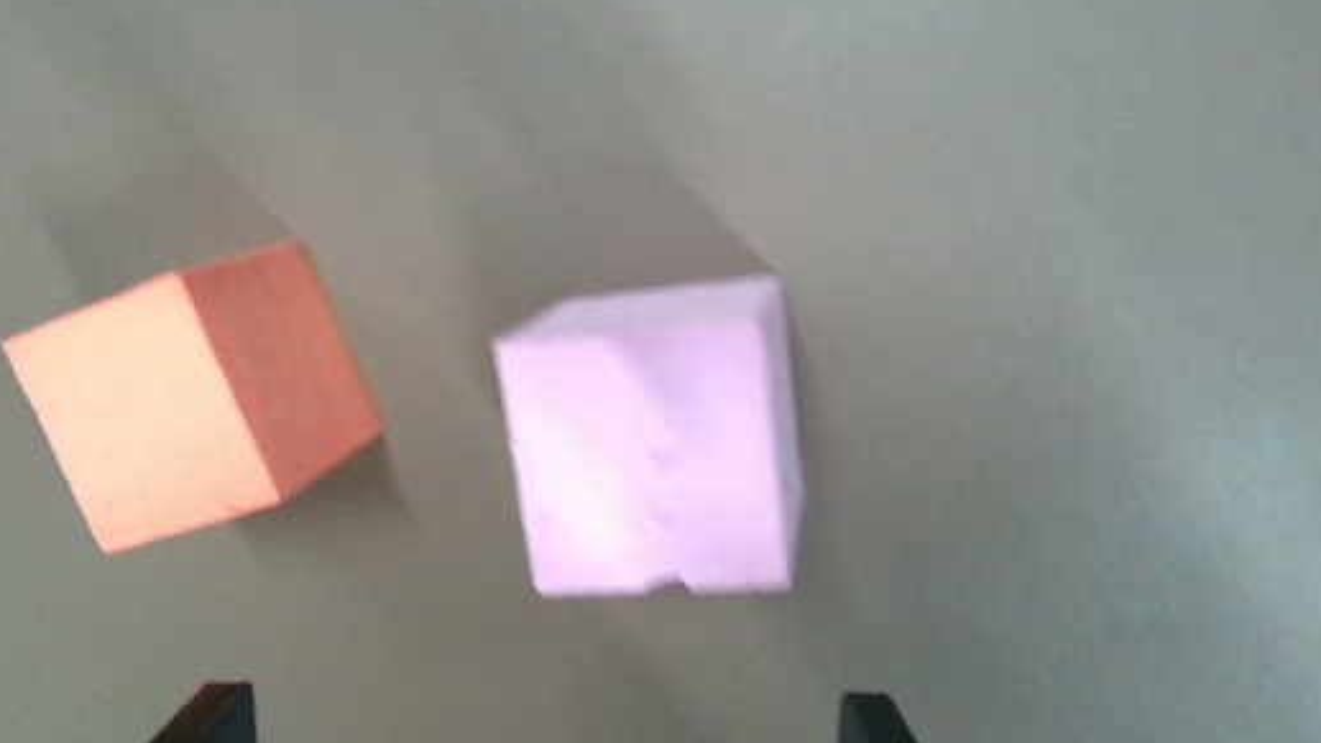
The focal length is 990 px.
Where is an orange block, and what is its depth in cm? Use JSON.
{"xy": [203, 394], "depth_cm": 24.1}
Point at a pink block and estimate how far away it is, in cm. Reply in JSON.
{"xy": [650, 407], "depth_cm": 21.7}
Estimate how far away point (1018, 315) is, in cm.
25.1
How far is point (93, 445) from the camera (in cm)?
25.3
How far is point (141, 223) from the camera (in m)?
0.299
